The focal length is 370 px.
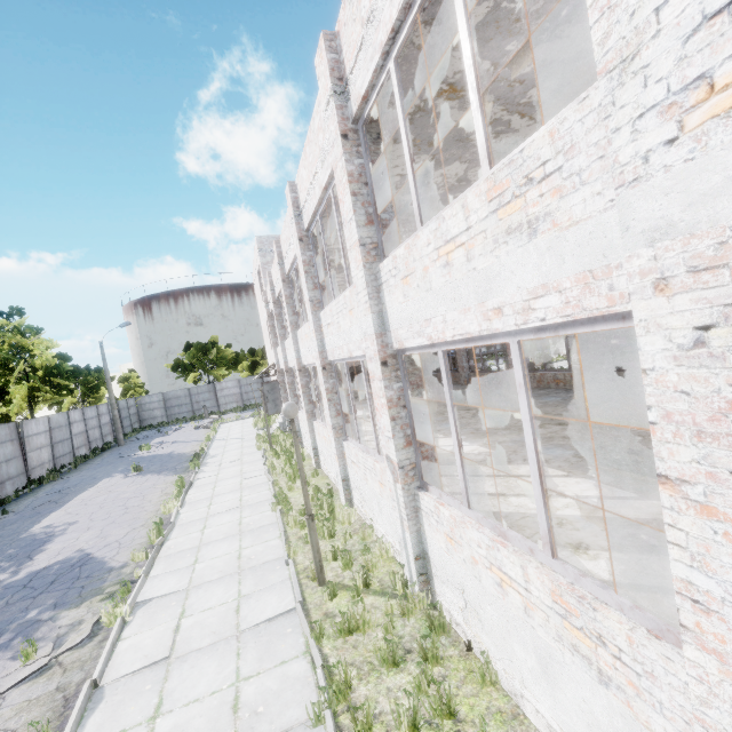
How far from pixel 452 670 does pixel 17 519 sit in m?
18.1

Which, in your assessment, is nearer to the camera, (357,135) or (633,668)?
(633,668)

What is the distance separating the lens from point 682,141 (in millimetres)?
1621

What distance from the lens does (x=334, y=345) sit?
8.93 m

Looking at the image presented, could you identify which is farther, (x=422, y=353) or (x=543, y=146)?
(x=422, y=353)

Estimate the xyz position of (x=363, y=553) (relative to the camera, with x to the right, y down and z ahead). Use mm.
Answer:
(-54, 3537, 6922)

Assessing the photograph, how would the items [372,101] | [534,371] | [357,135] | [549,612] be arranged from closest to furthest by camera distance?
1. [549,612]
2. [372,101]
3. [357,135]
4. [534,371]

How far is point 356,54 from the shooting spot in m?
4.98

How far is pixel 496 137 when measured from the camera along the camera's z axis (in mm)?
7312

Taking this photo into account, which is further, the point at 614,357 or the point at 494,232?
the point at 614,357

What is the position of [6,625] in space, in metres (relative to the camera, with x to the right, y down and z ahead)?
(-7.23, 5.20, 7.35)

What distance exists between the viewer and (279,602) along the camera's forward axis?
648 centimetres

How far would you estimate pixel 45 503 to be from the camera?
16.3m

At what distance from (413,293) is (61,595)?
10137mm

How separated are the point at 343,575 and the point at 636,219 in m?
7.25

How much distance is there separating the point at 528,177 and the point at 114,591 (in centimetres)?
1047

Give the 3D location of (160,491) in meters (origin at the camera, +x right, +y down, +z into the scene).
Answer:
(-8.44, 5.15, 15.05)

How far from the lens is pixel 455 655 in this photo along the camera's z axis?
4.82 meters

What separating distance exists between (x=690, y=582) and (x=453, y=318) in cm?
269

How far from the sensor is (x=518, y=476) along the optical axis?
23.8ft

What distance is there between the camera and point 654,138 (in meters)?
1.72

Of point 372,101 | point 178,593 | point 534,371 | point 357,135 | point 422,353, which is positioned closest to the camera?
point 372,101

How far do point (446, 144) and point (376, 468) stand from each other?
6605mm
